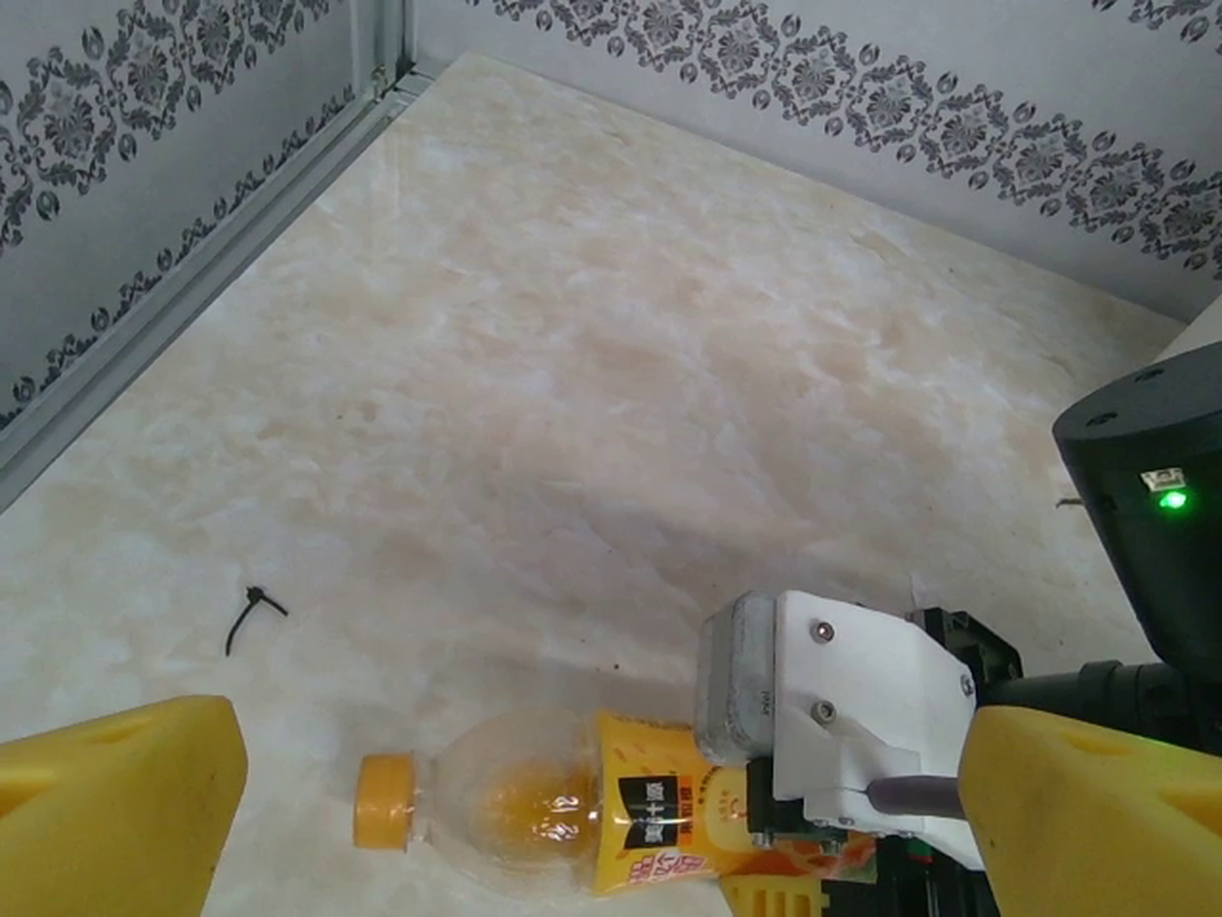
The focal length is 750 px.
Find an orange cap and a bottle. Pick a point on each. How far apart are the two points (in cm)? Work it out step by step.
Orange cap: at (384, 799), depth: about 24.4 cm
Bottle: at (573, 812), depth: about 26.3 cm
Offset in the image plane: about 6.3 cm
Depth offset = 26.3 - 24.4 = 1.9 cm
Straight-line distance = sqrt(offset in the image plane^2 + depth offset^2) = sqrt(6.3^2 + 1.9^2) = 6.6 cm
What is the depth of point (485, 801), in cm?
28.4
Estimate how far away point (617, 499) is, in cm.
38.9
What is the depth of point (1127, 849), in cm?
6.7
